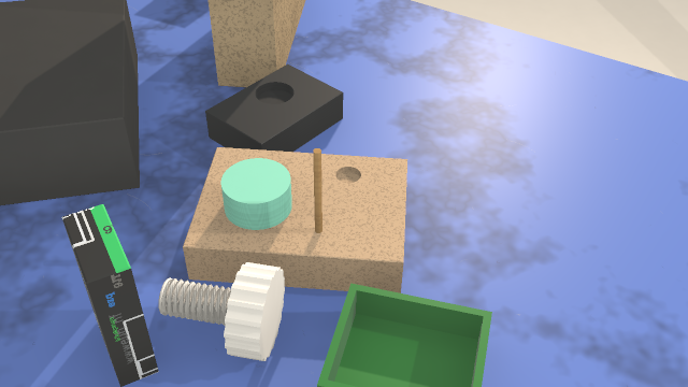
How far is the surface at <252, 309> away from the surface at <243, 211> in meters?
about 0.072 meters
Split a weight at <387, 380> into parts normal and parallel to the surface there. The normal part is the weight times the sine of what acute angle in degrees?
about 90 degrees
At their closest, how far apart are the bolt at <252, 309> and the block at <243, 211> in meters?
about 0.013 meters
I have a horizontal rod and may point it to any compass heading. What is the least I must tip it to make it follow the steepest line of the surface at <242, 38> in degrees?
about 90 degrees
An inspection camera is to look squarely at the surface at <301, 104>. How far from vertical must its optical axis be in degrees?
about 0 degrees
